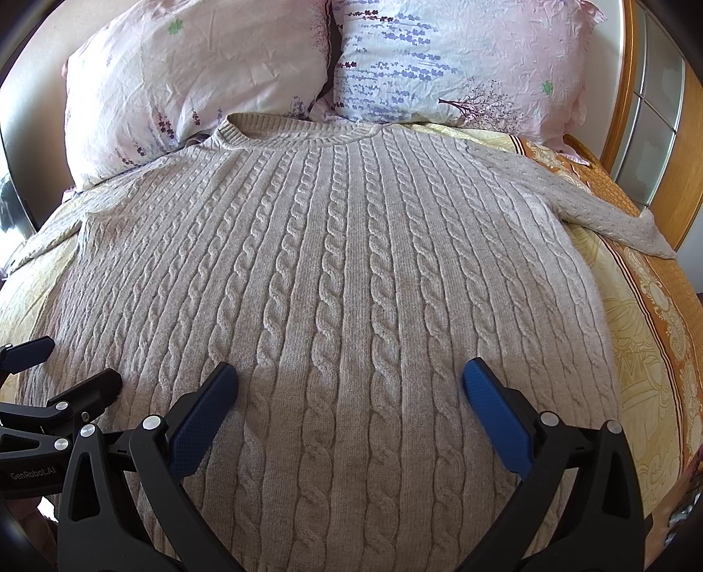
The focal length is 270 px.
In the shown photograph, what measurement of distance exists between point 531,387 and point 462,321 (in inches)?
1.86

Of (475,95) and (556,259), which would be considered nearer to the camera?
(556,259)

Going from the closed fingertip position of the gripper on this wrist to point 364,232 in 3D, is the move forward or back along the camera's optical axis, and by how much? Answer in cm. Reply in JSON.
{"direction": "forward", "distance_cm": 3.8}

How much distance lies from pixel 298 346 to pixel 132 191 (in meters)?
0.308

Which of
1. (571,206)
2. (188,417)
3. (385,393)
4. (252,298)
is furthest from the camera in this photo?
(571,206)

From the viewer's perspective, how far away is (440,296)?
0.131 meters

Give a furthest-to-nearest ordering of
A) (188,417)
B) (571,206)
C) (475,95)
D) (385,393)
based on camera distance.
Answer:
(475,95)
(571,206)
(385,393)
(188,417)

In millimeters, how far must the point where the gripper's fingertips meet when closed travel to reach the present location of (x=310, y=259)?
61

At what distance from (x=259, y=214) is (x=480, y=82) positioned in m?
0.334

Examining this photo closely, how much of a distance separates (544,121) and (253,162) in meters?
0.414

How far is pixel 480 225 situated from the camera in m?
0.174

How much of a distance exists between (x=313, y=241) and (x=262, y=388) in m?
0.093

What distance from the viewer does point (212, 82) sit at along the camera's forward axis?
24.5 centimetres

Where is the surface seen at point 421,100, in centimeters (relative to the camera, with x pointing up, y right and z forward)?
(25.4, 9.7, 29.9)

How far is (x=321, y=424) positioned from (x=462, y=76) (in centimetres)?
40.0

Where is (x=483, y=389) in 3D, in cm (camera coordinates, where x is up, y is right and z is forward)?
(-3.8, 4.9, 8.5)

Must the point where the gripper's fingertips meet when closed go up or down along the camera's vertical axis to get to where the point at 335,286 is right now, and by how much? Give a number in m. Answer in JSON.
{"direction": "up", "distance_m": 0.037}

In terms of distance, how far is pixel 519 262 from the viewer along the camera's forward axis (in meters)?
0.148

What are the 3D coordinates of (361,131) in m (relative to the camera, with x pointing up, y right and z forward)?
(0.195, 0.014, 0.304)

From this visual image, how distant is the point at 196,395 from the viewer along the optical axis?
0.076 metres

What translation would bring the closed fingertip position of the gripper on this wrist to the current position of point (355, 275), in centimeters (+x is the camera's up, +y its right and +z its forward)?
(4.2, 0.2, 1.3)

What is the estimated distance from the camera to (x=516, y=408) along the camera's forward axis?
0.218 ft

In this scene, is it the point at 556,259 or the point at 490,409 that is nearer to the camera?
the point at 490,409

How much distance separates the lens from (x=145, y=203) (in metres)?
0.219

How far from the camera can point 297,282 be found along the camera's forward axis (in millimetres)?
140

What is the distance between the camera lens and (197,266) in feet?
0.498

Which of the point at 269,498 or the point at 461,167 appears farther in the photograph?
the point at 461,167
